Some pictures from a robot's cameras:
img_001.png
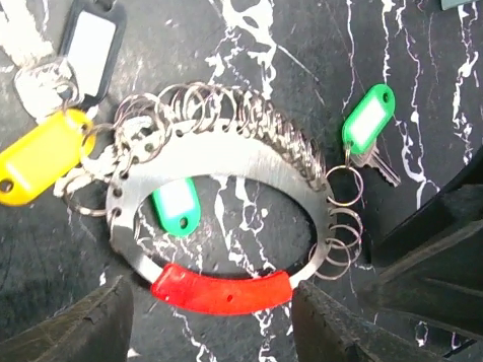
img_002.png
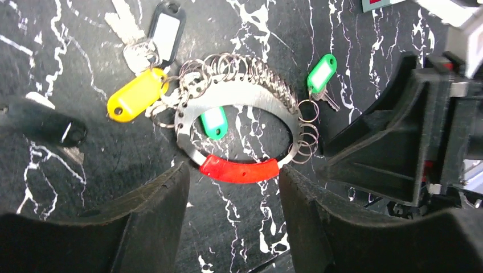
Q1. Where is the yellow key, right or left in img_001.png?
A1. Left

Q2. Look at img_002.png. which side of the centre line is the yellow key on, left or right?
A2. Left

